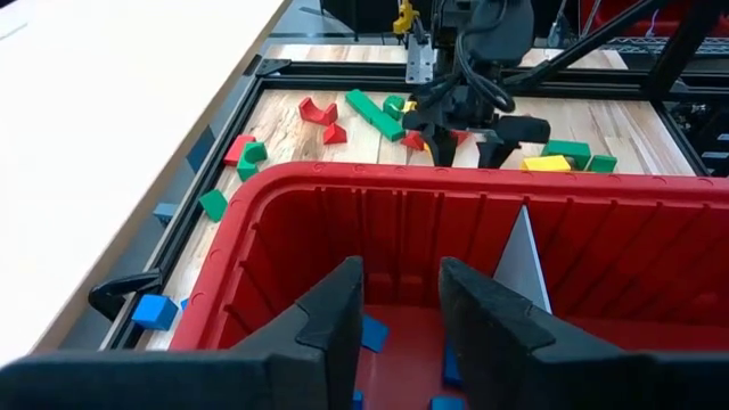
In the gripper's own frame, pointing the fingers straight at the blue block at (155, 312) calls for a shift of 24.6 cm to the left and 19.2 cm down.
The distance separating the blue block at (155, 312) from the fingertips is 39.6 cm.
